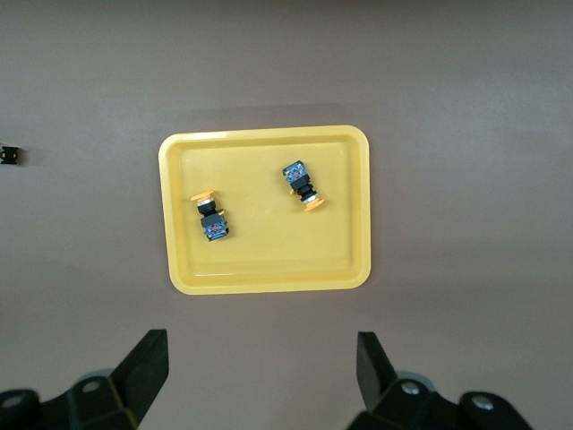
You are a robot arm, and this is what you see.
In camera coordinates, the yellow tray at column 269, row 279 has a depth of 23.4 inches.
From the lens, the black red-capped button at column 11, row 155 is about 22.3 inches away.
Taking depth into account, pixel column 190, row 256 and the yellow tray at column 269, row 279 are 5.6 inches apart.
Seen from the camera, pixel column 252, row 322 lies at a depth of 24.2 inches.
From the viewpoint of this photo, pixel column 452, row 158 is 22.6 inches away.
